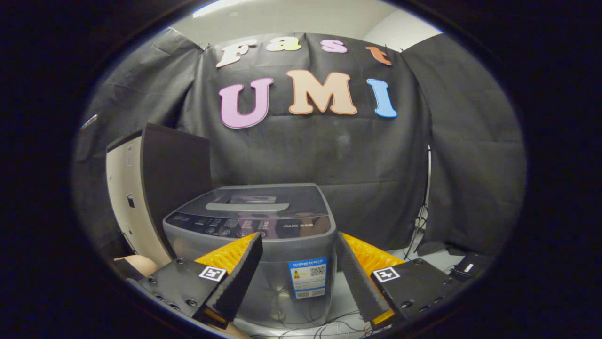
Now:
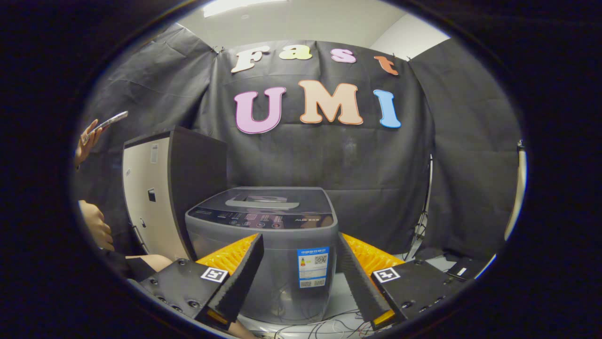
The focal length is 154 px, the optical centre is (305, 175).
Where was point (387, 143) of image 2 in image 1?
[383, 133]
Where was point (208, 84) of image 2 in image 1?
[193, 80]
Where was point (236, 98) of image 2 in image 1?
[221, 92]
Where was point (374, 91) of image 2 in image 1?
[367, 80]
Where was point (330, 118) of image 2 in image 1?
[321, 108]
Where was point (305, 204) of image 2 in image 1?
[297, 204]
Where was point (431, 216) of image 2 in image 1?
[431, 209]
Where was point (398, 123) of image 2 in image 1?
[394, 112]
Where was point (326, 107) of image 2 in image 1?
[317, 96]
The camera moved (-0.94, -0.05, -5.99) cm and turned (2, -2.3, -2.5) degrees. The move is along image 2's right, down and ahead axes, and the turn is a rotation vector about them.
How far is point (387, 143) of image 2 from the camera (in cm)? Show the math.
Same point in image 1: (383, 133)
Lens distortion: too large to triangulate
Depth by eye ≈ 74.6 cm
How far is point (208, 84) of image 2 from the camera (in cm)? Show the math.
Same point in image 1: (193, 80)
Lens distortion: too large to triangulate
Depth by eye ≈ 67.6 cm
